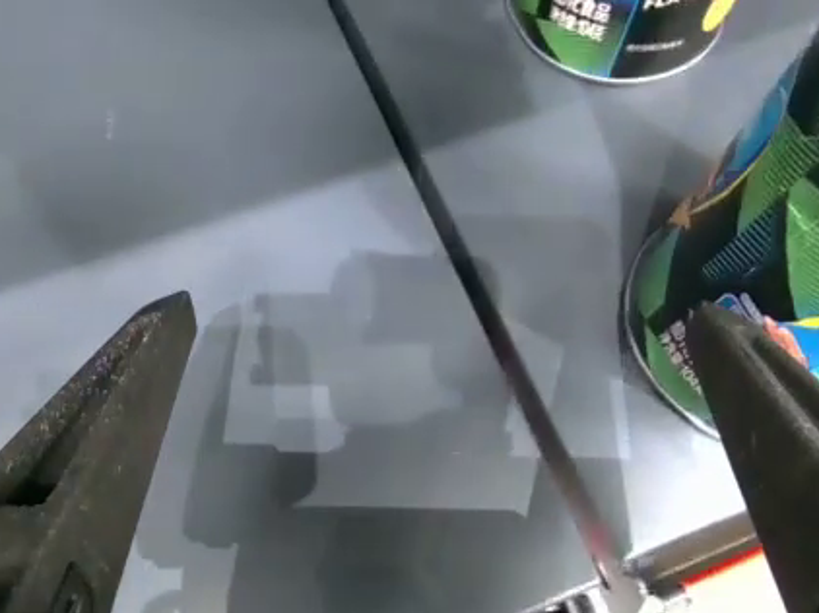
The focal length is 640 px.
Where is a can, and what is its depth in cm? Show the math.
Location: (625, 41)
Endpoints: (526, 41), (715, 41)
Size in the image = 715 - 526 = 189 px
True size: about 5.6 cm
Depth = focal length * true size / size in the image = 640 * 5.6 / 189 = 19.0 cm
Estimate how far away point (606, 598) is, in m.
0.14
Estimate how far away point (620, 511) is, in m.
0.15
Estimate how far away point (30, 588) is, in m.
0.07
